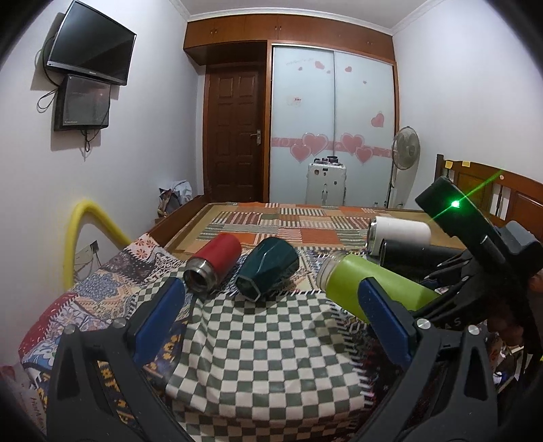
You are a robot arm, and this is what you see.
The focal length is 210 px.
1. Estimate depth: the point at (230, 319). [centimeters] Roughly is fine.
about 24 cm
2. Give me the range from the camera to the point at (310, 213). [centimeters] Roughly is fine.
about 130 cm
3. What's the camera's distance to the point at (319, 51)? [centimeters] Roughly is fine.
about 174 cm
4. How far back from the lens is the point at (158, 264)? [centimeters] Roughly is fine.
about 54 cm
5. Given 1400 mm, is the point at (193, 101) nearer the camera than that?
no
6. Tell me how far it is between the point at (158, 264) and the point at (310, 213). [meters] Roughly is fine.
about 0.96 m
